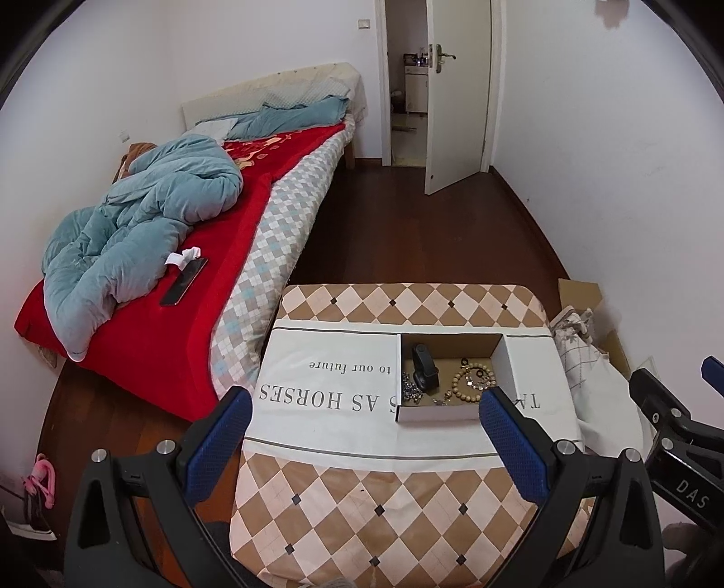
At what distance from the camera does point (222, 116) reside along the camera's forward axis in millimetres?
1700

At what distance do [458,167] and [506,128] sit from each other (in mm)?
535

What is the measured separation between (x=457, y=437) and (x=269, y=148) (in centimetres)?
161.4

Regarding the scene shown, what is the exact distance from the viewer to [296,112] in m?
1.58

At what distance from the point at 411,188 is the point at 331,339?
169.5 centimetres

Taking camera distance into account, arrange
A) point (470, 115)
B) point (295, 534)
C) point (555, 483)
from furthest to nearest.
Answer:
point (470, 115) > point (295, 534) > point (555, 483)

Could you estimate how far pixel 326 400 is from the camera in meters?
0.44

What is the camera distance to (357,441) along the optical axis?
0.39 metres

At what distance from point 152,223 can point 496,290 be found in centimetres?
93.6

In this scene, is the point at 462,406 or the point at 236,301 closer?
the point at 462,406

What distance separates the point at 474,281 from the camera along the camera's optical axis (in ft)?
4.05

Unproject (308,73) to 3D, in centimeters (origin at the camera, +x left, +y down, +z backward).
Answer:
(42.3, -176.5, -151.6)

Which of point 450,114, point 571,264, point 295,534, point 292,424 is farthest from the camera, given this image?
point 450,114

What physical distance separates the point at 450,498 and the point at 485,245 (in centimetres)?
136.7

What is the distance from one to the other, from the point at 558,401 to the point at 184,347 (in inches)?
28.16

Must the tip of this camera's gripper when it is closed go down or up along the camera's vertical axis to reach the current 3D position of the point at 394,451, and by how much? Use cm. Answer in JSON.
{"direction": "down", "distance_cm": 18.2}

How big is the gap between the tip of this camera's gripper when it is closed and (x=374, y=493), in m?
0.31

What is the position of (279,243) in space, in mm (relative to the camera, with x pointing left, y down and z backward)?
(231, -174, -720)

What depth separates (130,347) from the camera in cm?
47.8

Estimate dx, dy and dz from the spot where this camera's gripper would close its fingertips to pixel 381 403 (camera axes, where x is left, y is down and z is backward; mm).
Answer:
(-28, 120, -297)

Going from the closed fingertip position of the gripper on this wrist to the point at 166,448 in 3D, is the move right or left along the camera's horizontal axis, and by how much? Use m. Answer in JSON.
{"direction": "left", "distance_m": 0.063}

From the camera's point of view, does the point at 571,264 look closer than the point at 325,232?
Yes

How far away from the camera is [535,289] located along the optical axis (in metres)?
1.18

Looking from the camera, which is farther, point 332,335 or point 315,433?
point 332,335

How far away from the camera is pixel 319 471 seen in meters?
0.36

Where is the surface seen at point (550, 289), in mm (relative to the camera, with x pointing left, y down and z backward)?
(-949, -89, -1182)

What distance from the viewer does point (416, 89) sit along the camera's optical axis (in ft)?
11.62
